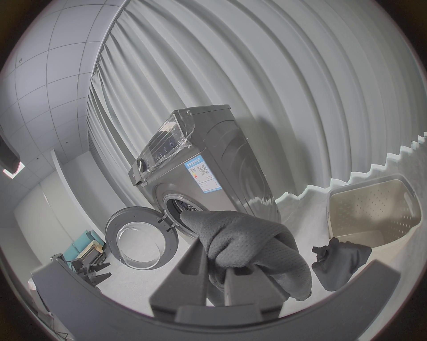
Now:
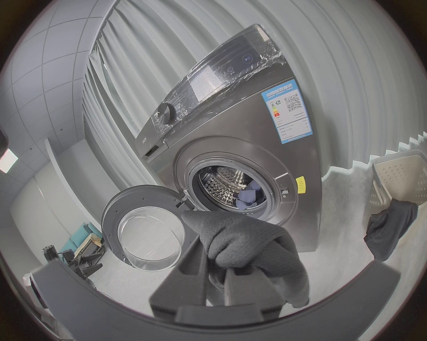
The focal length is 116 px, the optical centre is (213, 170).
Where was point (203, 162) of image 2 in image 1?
[168, 196]
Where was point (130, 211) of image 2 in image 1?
[125, 224]
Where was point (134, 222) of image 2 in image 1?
[128, 232]
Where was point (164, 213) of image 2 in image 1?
[149, 227]
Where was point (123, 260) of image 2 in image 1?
[120, 259]
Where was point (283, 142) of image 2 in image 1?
[204, 192]
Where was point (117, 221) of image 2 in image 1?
[116, 230]
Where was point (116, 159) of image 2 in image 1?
[118, 174]
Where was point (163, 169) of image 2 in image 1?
[148, 195]
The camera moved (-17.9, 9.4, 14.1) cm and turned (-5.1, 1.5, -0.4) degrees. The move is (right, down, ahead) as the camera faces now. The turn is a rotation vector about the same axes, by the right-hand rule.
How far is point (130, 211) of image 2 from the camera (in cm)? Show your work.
Match in image 1: (125, 224)
Lens distortion: too large to triangulate
Estimated depth ≈ 38.7 cm
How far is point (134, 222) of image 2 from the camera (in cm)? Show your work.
Match in image 1: (128, 232)
Lens distortion: too large to triangulate
Estimated depth ≈ 39.3 cm
